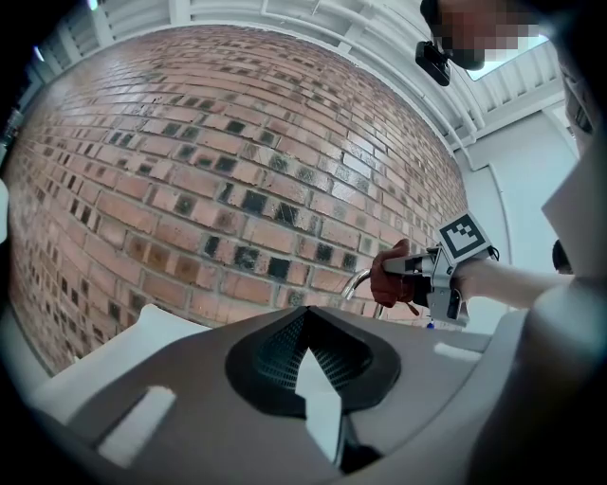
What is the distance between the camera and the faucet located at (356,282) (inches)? Roughly 10.4 in.
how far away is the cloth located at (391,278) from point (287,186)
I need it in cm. Estimated: 30.7 cm.
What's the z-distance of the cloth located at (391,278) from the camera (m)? 0.250 m from the camera.
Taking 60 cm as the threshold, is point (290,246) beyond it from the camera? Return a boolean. false
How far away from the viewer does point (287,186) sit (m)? The camera is 0.334 m from point (287,186).
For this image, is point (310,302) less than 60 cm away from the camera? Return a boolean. true
